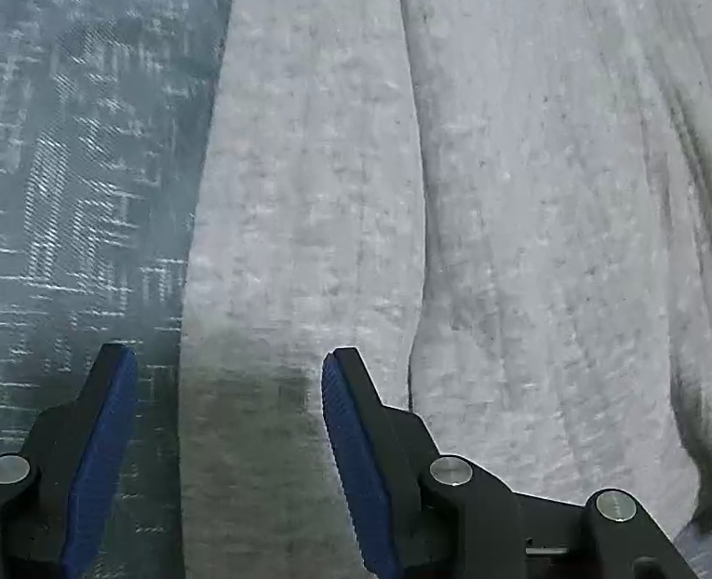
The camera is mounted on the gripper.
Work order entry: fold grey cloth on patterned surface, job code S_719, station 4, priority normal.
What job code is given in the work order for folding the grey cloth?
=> S_719
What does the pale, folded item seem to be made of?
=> Soft woven or knitted fabric
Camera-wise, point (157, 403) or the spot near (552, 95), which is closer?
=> Point (157, 403).
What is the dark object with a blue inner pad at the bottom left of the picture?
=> It is one of the gripper's fingers.
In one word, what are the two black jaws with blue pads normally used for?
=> Gripping
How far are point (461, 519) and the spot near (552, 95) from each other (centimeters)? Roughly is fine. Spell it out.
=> Twenty-two centimetres.
